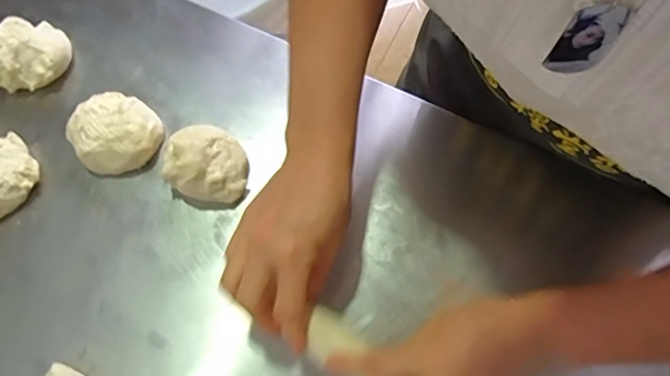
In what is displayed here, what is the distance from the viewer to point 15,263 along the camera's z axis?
0.482 metres

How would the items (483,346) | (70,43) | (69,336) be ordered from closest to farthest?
(483,346) → (69,336) → (70,43)

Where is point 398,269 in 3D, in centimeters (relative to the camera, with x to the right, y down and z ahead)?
(5.6, 7.3, 46.8)

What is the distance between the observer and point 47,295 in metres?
0.471

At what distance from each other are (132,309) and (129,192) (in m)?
0.109

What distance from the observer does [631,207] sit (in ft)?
1.725

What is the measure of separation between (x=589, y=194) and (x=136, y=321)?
452 millimetres

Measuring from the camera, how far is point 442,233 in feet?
1.599

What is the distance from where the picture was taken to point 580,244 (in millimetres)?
538

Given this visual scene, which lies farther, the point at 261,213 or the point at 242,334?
the point at 242,334

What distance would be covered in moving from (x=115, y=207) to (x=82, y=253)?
0.050m

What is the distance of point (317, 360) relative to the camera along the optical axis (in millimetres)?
392

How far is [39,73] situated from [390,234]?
37.4 cm

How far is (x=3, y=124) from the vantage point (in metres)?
0.523

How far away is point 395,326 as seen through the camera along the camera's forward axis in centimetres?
45.8

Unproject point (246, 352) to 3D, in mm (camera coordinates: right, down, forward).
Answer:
(-77, 144, 463)

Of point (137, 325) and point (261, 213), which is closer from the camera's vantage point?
point (261, 213)

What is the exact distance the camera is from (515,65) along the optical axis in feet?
0.997

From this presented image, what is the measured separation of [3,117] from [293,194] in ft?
1.106

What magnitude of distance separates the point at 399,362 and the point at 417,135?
0.309m

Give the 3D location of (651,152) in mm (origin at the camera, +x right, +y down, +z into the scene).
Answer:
(170, -19, 282)

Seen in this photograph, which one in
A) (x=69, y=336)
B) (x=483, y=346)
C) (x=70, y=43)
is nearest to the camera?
(x=483, y=346)

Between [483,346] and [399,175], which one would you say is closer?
[483,346]
